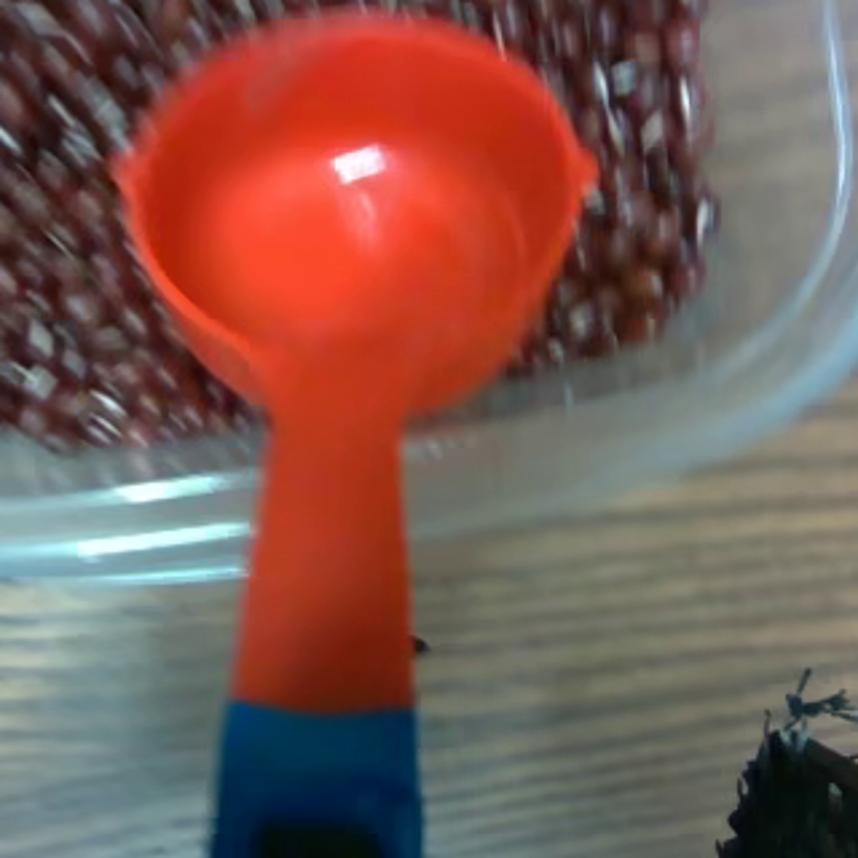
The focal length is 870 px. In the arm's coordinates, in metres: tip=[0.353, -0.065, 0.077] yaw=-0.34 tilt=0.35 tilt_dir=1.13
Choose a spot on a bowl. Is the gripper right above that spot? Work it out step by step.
Bowl: at (778, 320)
Spot straight below the gripper: (326, 773)
Offset right in the picture ≈ 0.095 m
Offset up in the picture ≈ 0.056 m
Picture right, in the arm's axes = (cos(yaw), sin(yaw)) = (cos(-0.34), sin(-0.34)) = (0.943, -0.333)
Picture up, in the arm's axes = (-sin(yaw), cos(yaw)) = (0.333, 0.943)
Move = offset right * picture right + offset up * picture up = 0.095 * (0.943, -0.333) + 0.056 * (0.333, 0.943) = (0.108, 0.021) m
Goal = tip + move = (0.353, -0.065) + (0.108, 0.021) = (0.461, -0.044) m
Length of the move = sqrt(0.108^2 + 0.021^2) = 0.110 m
Lined up (within 0.02 m)? 0.110 >= 0.02, so no
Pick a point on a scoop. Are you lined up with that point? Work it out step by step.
Scoop: at (355, 175)
Spot straight below the gripper: (326, 773)
Offset right in the picture ≈ 0.005 m
Offset up in the picture ≈ 0.075 m
Picture right, in the arm's axes = (cos(yaw), sin(yaw)) = (cos(-0.34), sin(-0.34)) = (0.943, -0.333)
Picture up, in the arm's axes = (-sin(yaw), cos(yaw)) = (0.333, 0.943)
Move = offset right * picture right + offset up * picture up = 0.005 * (0.943, -0.333) + 0.075 * (0.333, 0.943) = (0.030, 0.069) m
Goal = tip + move = (0.353, -0.065) + (0.030, 0.069) = (0.383, 0.004) m
Length of the move = sqrt(0.030^2 + 0.069^2) = 0.075 m
Lined up (within 0.02 m)? 0.075 >= 0.02, so no
